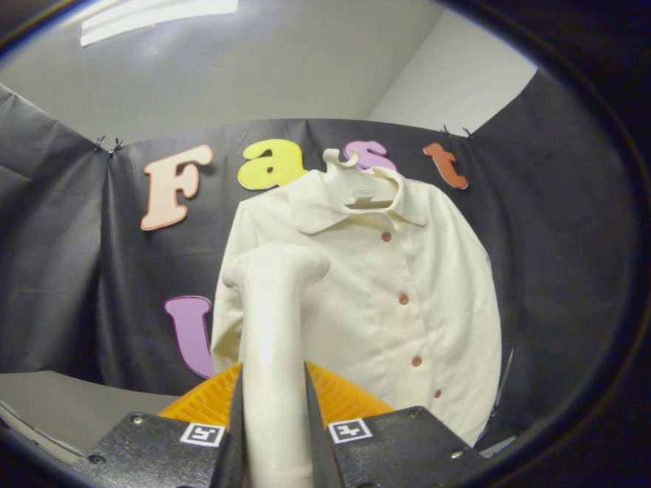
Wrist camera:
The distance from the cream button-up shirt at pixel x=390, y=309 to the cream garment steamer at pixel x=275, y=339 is 209 mm.
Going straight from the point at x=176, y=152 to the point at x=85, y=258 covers 550 mm.
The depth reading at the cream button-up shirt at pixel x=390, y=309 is 290 mm.
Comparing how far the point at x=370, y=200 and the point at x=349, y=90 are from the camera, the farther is the point at x=349, y=90.
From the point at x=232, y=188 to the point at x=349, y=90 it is 1909 mm.
